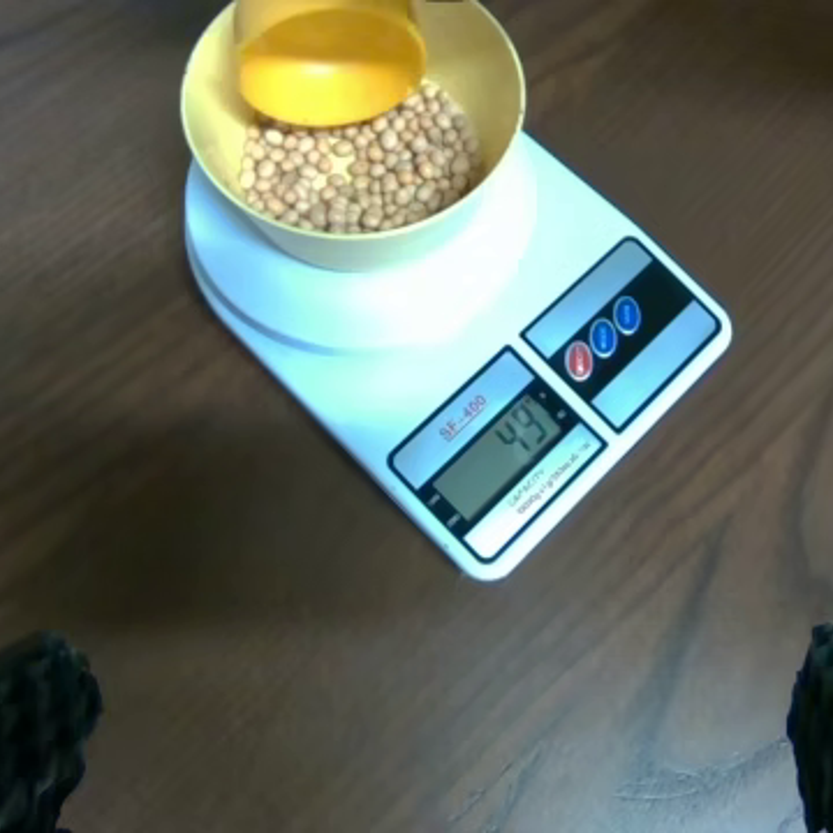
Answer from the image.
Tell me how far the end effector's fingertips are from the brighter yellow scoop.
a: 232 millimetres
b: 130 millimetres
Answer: a
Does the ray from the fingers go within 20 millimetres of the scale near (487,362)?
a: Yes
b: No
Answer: b
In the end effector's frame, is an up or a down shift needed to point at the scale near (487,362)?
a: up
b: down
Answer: b
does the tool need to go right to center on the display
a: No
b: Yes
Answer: b
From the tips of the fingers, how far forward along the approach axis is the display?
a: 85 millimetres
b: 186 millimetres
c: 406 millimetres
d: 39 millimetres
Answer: b
